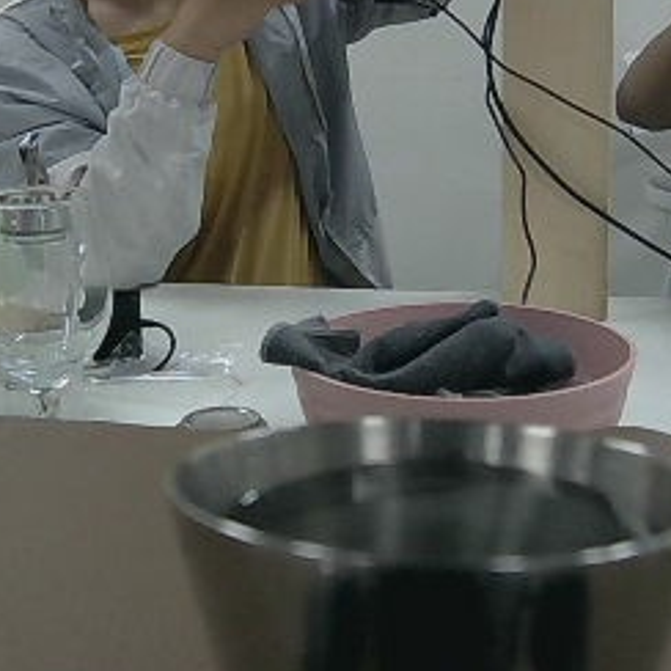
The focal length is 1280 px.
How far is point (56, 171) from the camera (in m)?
1.286
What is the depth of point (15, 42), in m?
1.371
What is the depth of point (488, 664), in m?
0.216
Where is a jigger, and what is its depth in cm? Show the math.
Position in the image: (488, 666)
Edge pixels: (218, 658), (655, 658)
Apparent span = 655 - 218 = 437 px
Actual span ~ 8.1 cm
Depth = focal length * actual span / apparent span = 1280 * 8.1 / 437 = 23.7 cm
